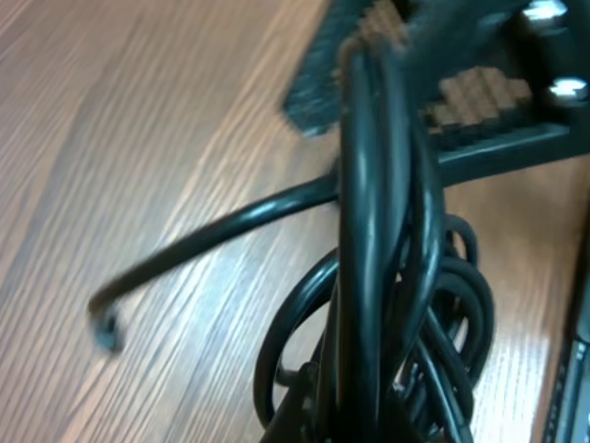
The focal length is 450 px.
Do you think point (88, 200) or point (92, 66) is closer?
point (88, 200)

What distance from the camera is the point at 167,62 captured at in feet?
1.46

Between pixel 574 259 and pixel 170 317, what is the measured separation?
373 mm

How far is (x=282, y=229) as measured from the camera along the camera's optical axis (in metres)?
0.40

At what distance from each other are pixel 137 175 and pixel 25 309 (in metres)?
0.14

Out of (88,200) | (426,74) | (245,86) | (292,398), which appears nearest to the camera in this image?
(292,398)

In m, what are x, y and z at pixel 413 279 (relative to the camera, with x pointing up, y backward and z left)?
(-0.011, -0.080, -0.022)

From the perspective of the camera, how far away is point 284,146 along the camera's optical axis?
422 mm

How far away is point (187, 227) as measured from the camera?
0.40m

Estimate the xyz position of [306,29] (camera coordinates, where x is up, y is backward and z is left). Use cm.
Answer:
(19.7, -46.1, -1.3)

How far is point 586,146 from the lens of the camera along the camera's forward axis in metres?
0.10

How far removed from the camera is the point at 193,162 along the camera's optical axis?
1.362ft

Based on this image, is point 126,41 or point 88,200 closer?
point 88,200

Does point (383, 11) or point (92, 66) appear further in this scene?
point (92, 66)

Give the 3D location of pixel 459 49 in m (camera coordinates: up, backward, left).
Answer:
(0.037, -0.093, -0.036)

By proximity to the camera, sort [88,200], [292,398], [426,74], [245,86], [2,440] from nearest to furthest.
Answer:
[292,398]
[426,74]
[2,440]
[88,200]
[245,86]

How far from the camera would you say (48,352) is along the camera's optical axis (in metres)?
0.37

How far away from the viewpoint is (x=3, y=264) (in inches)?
15.15

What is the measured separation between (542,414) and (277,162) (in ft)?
1.07

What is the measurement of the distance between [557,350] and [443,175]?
0.35 metres

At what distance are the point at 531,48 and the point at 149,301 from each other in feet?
1.14

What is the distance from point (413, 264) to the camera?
7.9cm
